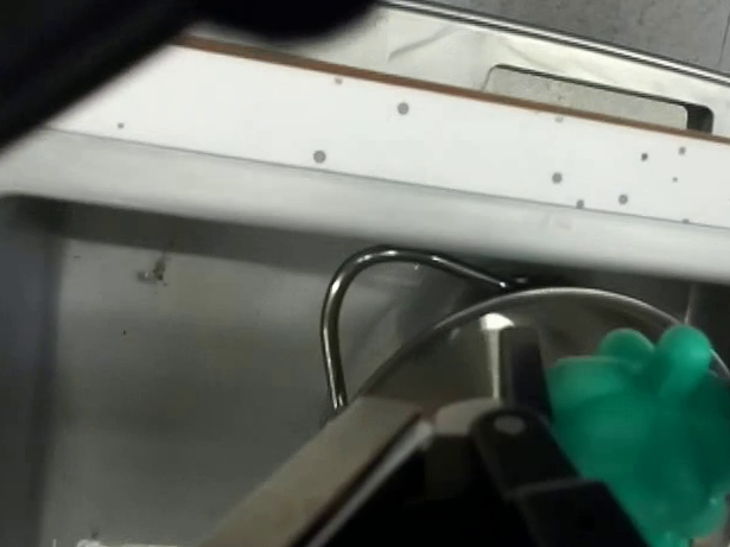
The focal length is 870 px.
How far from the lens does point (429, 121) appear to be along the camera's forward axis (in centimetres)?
19.7

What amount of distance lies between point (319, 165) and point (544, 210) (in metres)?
0.053

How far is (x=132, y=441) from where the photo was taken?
0.267 meters

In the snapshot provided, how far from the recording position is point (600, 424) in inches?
5.90

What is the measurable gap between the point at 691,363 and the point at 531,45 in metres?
0.201

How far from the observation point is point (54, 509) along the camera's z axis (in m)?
0.272

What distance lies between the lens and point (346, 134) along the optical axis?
0.197m

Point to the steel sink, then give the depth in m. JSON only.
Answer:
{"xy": [181, 425], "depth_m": 0.266}

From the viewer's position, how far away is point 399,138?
198 millimetres

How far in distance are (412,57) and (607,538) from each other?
25.3 cm

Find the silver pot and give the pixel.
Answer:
(452, 367)

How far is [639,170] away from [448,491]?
0.377 ft

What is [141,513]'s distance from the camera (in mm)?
272

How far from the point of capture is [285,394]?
0.861ft

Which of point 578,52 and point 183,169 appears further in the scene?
point 578,52

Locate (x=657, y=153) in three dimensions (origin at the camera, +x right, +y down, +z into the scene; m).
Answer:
(0.070, -0.029, 0.203)

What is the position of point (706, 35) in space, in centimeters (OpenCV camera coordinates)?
(32.1, -22.6, 78.7)

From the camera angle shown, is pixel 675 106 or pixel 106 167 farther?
pixel 675 106

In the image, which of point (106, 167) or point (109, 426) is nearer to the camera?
point (106, 167)
